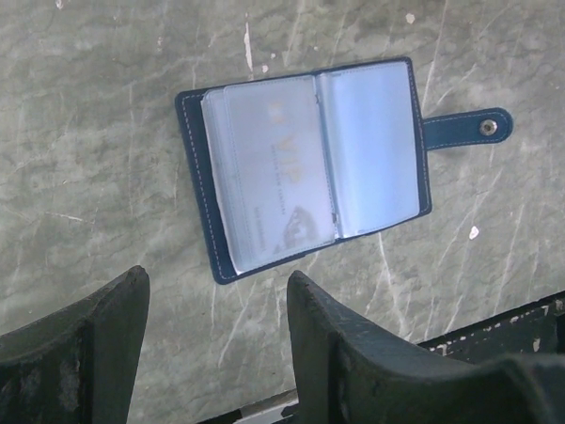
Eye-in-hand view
<question>What lateral offset do the fingertips have to make up to be aligned with the card holder at 368,187? [millimetres] Return JSON. Use signs: + is left.</question>
<answer>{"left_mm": -86}</answer>
<question>Compute the distance along the gripper's forward axis from the finger tips to the card holder at 368,187. [millimetres] Return JSON.</question>
<answer>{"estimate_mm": 93}</answer>
